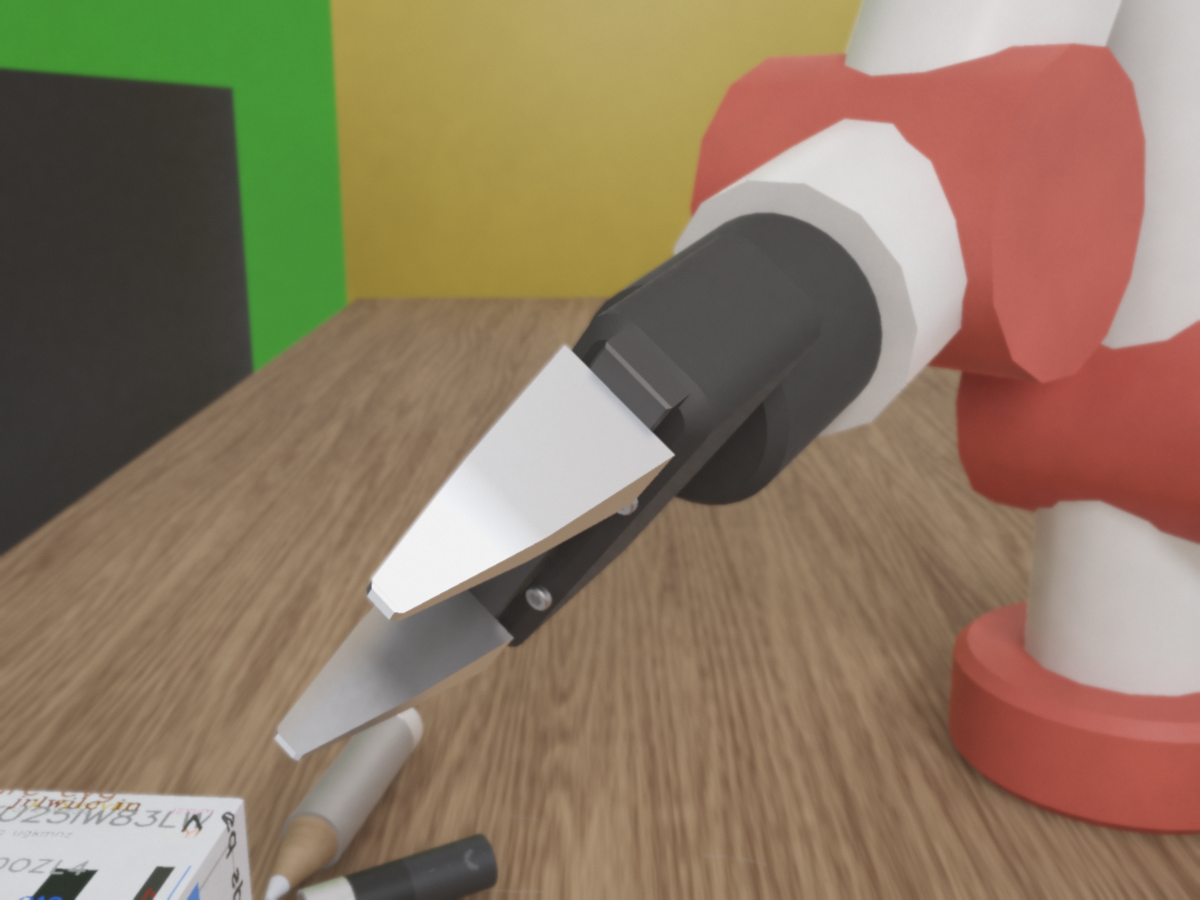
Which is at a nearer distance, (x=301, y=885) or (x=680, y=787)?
(x=301, y=885)

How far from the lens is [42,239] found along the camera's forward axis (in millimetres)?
932

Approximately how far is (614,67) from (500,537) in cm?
129.1

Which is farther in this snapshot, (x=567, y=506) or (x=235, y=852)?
(x=235, y=852)

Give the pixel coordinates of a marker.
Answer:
(342, 800)

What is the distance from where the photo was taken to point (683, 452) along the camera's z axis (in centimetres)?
19.2

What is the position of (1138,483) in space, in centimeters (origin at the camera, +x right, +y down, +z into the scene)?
(14.8, 0.9, 34.6)

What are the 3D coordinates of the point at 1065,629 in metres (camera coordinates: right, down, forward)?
(0.140, 0.054, 0.378)

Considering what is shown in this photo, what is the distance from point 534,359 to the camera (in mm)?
1076

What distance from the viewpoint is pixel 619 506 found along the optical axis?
18.8 cm

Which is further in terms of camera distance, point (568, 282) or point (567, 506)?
point (568, 282)

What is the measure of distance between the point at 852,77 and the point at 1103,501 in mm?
145

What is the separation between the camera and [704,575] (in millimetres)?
566

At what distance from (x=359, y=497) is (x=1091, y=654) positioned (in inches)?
16.45

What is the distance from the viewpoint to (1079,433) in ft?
1.16

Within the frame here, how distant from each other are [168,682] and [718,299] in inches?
13.12

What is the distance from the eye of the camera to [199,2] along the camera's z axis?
2701 mm

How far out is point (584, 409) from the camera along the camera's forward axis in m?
0.18
